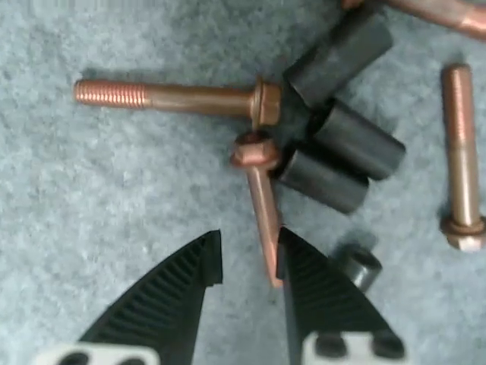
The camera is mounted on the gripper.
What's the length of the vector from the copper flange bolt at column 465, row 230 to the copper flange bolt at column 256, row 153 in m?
My estimate is 0.09 meters.
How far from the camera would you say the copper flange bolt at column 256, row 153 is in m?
That's 0.13 meters.
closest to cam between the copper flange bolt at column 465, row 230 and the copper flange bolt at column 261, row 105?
I'd say the copper flange bolt at column 261, row 105.
